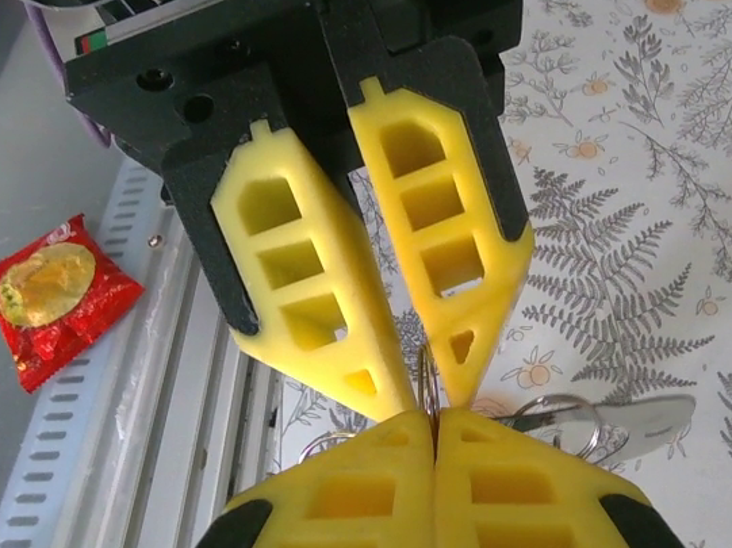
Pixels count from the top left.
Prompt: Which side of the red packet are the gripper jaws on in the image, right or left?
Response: right

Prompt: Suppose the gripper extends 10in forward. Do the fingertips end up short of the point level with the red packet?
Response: no

